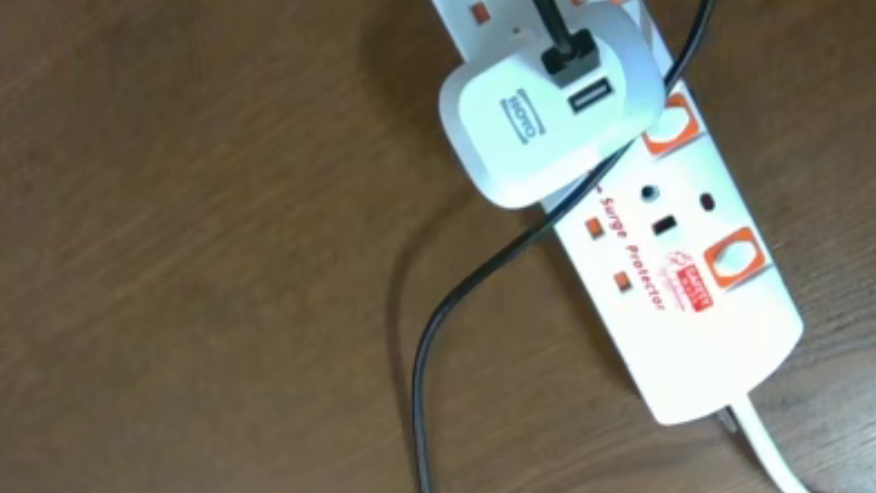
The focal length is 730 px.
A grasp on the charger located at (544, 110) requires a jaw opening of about 1.7 in.
